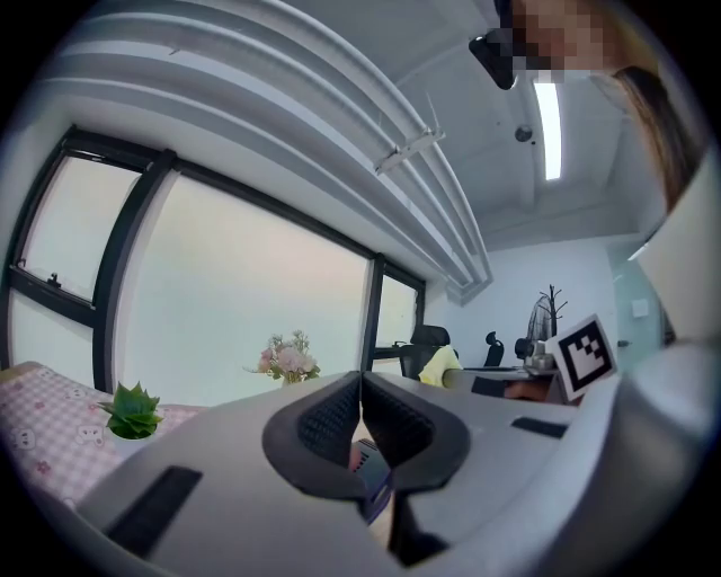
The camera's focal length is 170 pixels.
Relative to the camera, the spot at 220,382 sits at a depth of 0.70m.
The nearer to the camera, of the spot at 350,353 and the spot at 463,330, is the spot at 350,353.
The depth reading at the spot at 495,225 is 2.48m.
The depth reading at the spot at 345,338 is 1.32m.
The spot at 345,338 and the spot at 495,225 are 3.19m apart.
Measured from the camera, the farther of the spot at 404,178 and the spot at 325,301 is the spot at 325,301.
